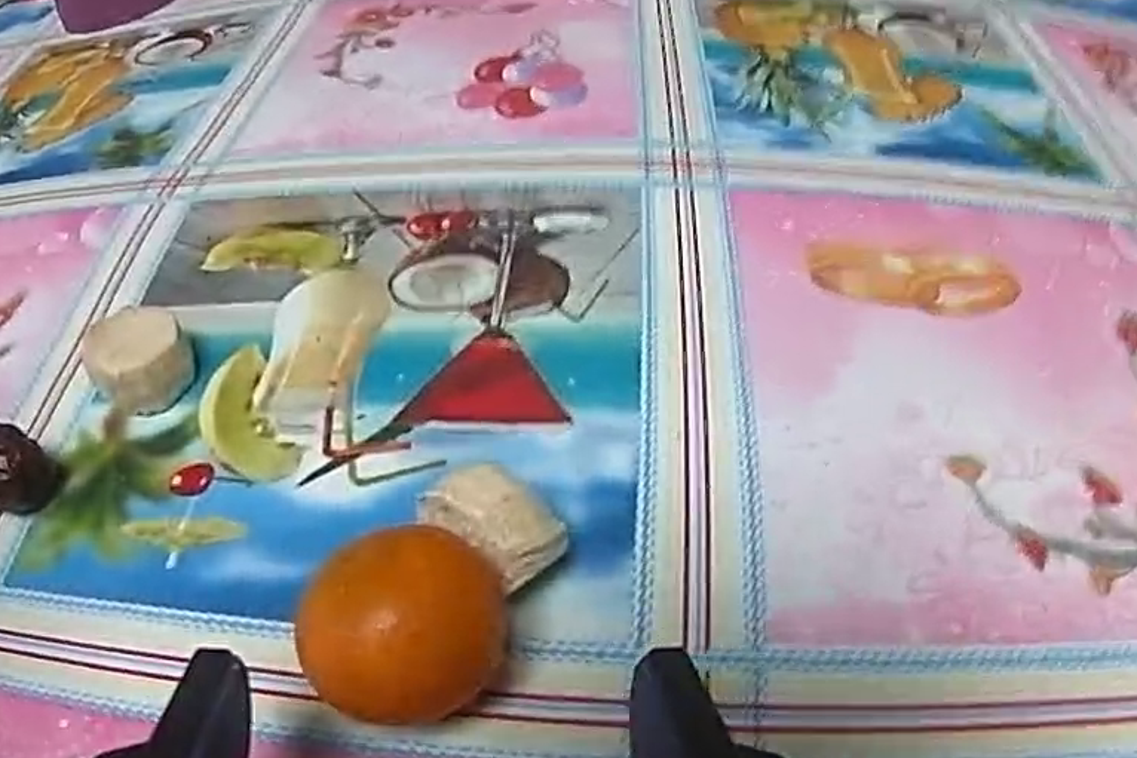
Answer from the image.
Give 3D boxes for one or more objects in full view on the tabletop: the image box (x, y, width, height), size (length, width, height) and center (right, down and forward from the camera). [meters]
orange fruit: [295, 525, 213, 200]; [0.028, 0.026, 0.026]; [-0.023, 0.041, 0.130] m

